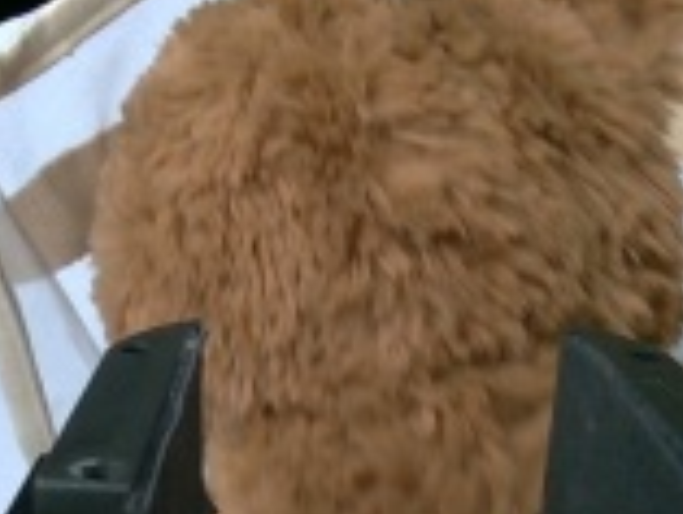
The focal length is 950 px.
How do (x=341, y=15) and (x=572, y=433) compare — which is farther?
(x=341, y=15)

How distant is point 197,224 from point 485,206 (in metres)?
0.05

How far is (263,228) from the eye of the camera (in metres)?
0.17

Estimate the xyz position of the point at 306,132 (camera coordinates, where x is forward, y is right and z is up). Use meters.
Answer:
(0.174, -0.007, 0.022)

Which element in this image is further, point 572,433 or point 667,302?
point 667,302

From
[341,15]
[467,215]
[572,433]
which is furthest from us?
[341,15]

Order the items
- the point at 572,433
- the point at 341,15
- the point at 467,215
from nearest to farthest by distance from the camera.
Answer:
the point at 572,433 → the point at 467,215 → the point at 341,15

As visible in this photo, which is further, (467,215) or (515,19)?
(515,19)

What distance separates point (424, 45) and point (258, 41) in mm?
32

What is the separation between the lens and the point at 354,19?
187 mm

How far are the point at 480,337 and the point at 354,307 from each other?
22mm

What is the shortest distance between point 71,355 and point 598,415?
330 mm

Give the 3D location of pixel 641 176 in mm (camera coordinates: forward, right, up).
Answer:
(187, 58, 15)

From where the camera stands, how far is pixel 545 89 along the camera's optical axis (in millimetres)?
187

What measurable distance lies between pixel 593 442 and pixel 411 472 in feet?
0.20

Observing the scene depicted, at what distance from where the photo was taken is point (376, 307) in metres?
0.16

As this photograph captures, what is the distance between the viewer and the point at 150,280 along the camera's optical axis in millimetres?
178

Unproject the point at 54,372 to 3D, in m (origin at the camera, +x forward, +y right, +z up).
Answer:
(0.386, -0.120, -0.048)

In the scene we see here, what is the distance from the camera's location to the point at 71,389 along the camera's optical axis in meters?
0.38

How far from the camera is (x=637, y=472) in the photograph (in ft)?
0.27

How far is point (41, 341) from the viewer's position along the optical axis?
0.40 m

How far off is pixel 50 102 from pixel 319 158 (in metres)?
0.34

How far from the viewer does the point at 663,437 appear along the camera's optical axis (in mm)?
79
